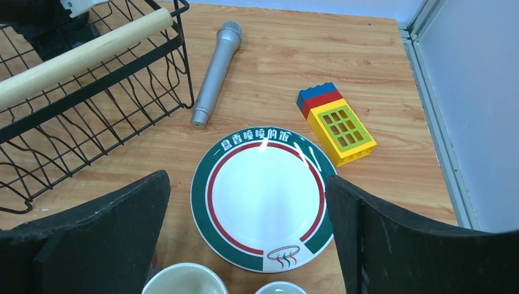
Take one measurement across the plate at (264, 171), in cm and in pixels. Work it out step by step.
True span ≈ 19.7 cm
Edge pixels: (258, 271), (266, 127)
Span in pixels = √((266 - 258)² + (271 - 127)²) = 144 px
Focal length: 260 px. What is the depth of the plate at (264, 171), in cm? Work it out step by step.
Distance from the camera = focal length × true span / span in pixels = 260 × 19.7 / 144 = 35.6 cm
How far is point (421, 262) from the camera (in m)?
0.06
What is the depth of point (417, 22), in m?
0.60
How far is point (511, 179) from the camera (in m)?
0.37
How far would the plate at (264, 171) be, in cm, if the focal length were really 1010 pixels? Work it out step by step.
Distance from the camera = focal length × true span / span in pixels = 1010 × 19.7 / 144 = 138.2 cm
